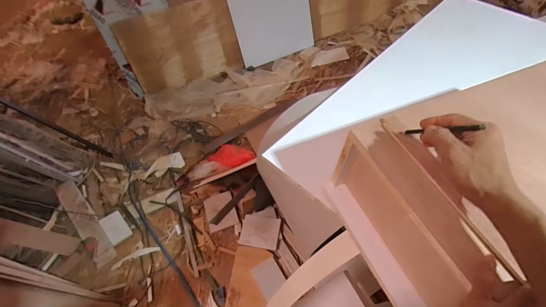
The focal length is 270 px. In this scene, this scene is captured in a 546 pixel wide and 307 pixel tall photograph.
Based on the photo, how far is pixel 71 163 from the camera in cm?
148.7

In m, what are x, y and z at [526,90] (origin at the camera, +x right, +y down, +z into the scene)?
(0.501, -0.124, 0.535)

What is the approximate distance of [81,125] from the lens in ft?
5.89

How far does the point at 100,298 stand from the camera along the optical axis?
1107 millimetres

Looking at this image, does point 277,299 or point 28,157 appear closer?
point 277,299

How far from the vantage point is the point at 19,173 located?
1452 mm

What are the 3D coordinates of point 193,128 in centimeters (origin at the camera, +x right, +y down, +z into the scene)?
(-51.8, -16.3, 176.6)

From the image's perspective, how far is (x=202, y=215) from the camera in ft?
4.68

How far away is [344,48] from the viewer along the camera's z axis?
7.230ft

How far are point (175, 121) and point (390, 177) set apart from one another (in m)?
1.61

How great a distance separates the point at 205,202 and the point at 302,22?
1582 millimetres

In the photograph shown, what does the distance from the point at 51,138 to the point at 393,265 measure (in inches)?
64.27

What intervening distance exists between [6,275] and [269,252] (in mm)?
958

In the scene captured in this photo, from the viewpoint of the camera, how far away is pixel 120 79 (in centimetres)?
207.3

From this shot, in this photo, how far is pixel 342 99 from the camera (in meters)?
0.81

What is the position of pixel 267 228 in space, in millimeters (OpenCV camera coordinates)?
(-28, 372, 1340)

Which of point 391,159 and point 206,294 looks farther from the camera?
point 206,294

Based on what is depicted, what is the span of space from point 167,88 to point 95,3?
0.61m

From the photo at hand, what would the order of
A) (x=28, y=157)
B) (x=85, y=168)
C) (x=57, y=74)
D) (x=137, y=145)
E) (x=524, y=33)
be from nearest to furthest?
(x=524, y=33) < (x=28, y=157) < (x=85, y=168) < (x=137, y=145) < (x=57, y=74)

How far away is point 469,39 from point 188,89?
1.66m

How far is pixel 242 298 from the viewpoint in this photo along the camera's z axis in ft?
3.90

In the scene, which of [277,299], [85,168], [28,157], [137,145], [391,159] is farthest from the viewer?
[137,145]

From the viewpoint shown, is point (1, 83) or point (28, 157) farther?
point (1, 83)
